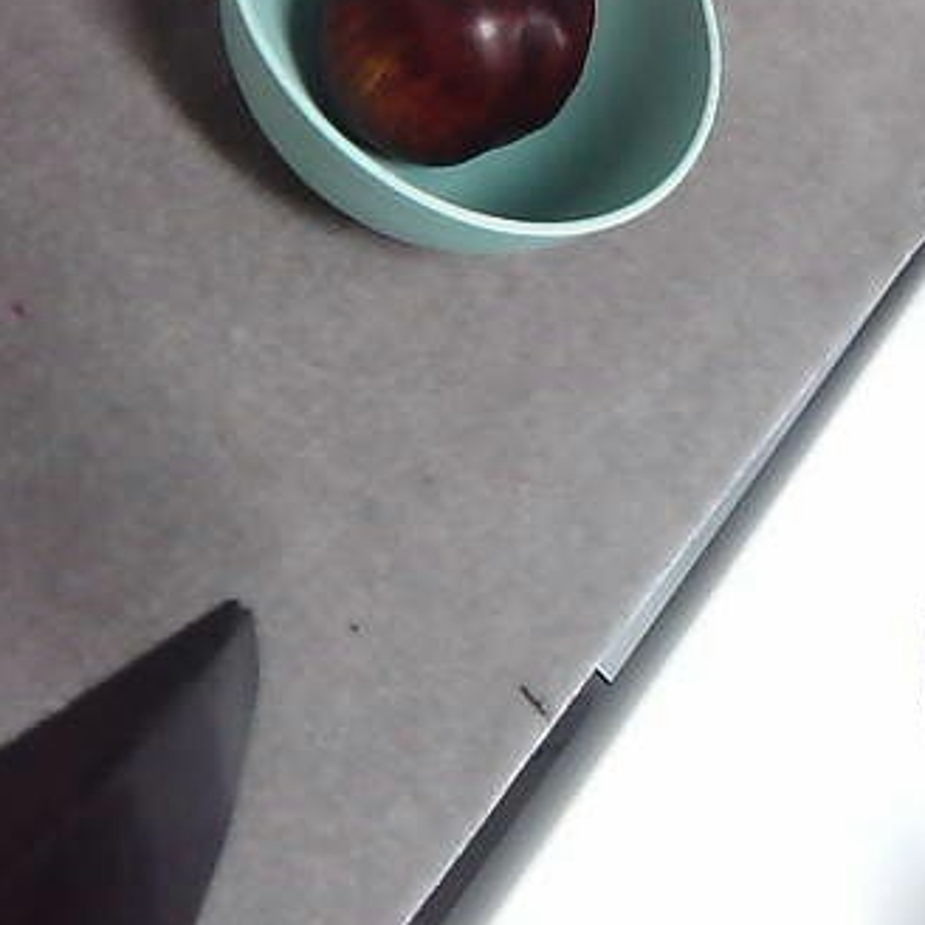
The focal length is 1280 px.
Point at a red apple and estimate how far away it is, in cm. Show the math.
Pixel: (458, 9)
Endpoints: (325, 29), (590, 29)
Span in the image = 590 - 325 = 265 px
Real span ≈ 6.0 cm
Depth = focal length * real span / span in the image = 1280 * 6.0 / 265 = 29.0 cm
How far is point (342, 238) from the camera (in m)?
0.31
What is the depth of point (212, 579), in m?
0.27
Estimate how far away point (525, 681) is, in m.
0.29
